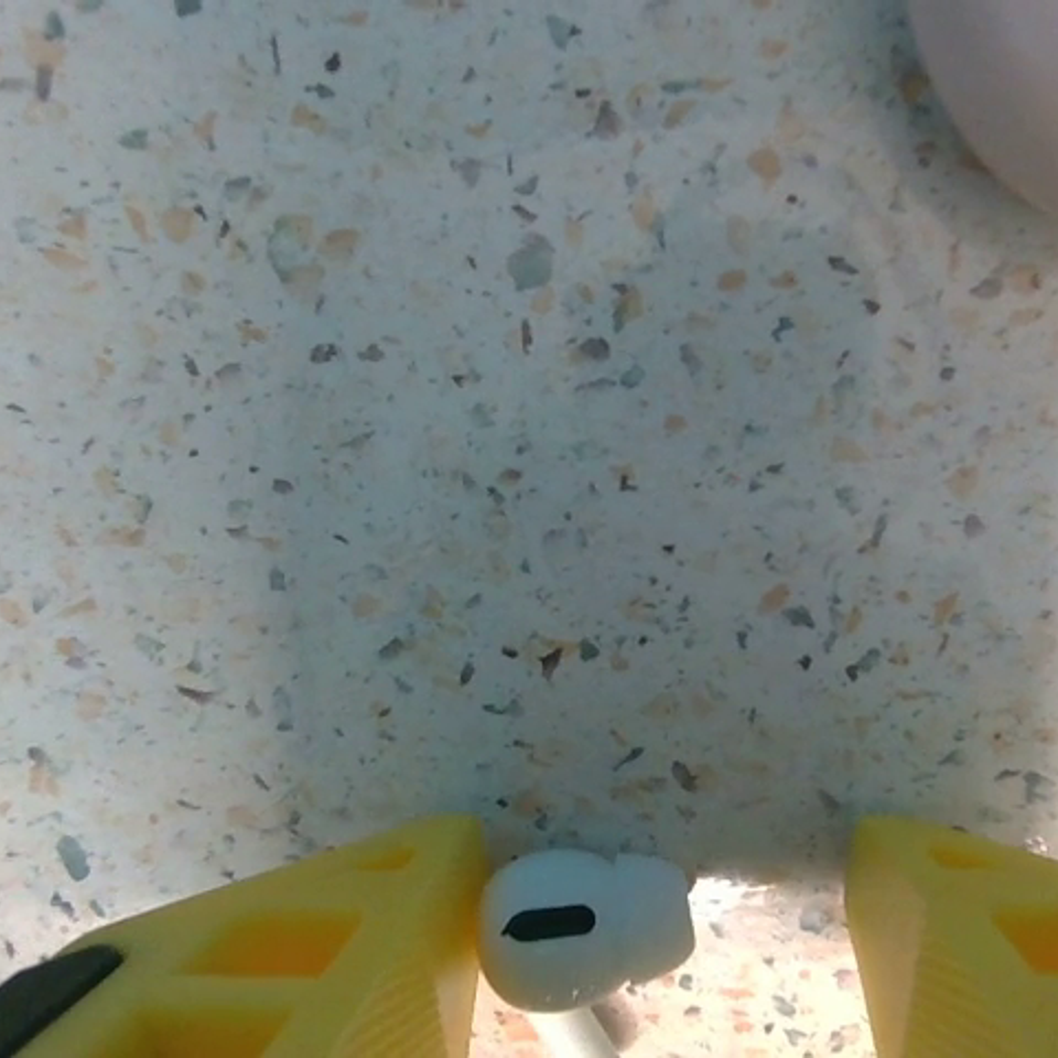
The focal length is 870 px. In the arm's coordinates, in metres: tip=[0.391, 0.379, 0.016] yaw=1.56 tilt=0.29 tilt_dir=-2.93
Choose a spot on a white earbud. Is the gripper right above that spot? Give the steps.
White earbud: pixel (583, 924)
Where the gripper would land: (668, 858)
Gap right in the picture ≈ -0.007 m
Gap up in the picture ≈ -0.001 m
Picture right, in the arm's axes = (cos(yaw), sin(yaw)) = (cos(1.56), sin(1.56)) = (0.011, 1.000)
Picture up, in the arm's axes = (-sin(yaw), cos(yaw)) = (-1.000, 0.011)
Move = gap right × picture right + gap up × picture up = -0.007 × (0.011, 1.000) + (-0.001) × (-1.000, 0.011) = (0.001, -0.007) m
Goal = tip + move = (0.391, 0.379) + (0.001, -0.007) = (0.392, 0.372) m
Distance to move = √(0.001² + (-0.007)²) = 0.007 m
Lined up (within 0.02 m)? 0.007 < 0.02, so yes
